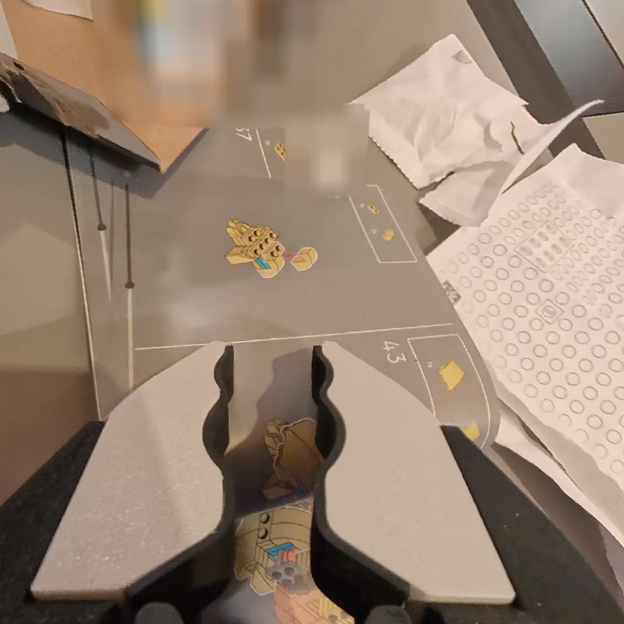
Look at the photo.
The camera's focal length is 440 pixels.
Taking depth into account, the surface at (x=192, y=433) and the surface at (x=316, y=360) are 4.3 centimetres apart.
In the real scene, the surface at (x=127, y=294) and the surface at (x=174, y=371) are separated by 5.8 centimetres, point to point.
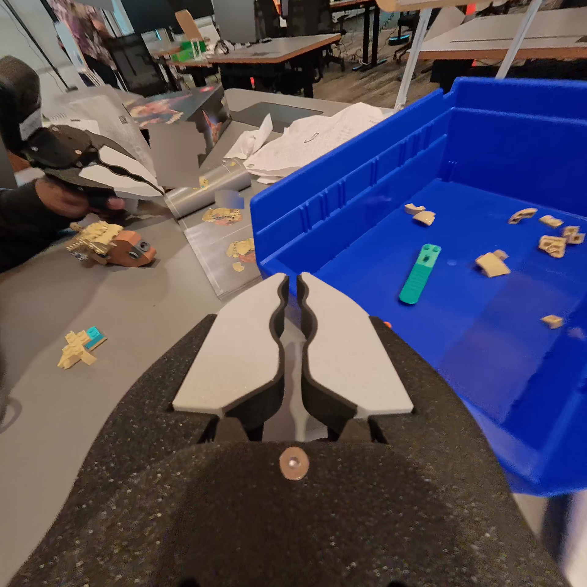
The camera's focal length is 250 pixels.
Taking depth into account, the surface at (x=93, y=177) and the surface at (x=114, y=393) are 27.7 centimetres apart.
In the real scene, the surface at (x=545, y=51) and the surface at (x=562, y=408) are separated by 161.7 centimetres, point to point.
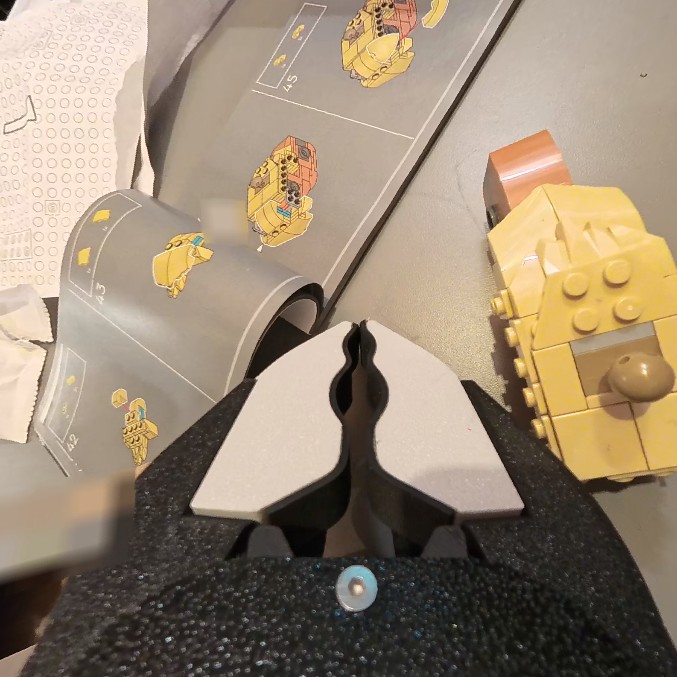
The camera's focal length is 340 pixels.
Taking depth into account, the surface at (x=403, y=457) and the surface at (x=229, y=75) are 26.3 centimetres apart.
In the real scene, the surface at (x=526, y=231) and the surface at (x=151, y=131) are separated by 26.4 centimetres, point to point.
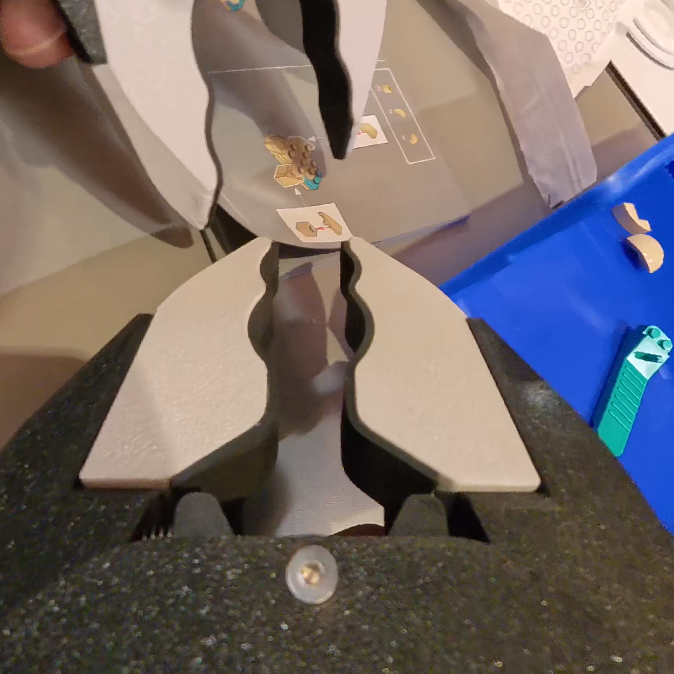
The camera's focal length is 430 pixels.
Taking depth into account, the surface at (x=209, y=353) and the surface at (x=447, y=172) are 17.3 centimetres apart.
In the real scene, the surface at (x=86, y=159) and the surface at (x=99, y=671) are separated by 15.1 centimetres, point to point.
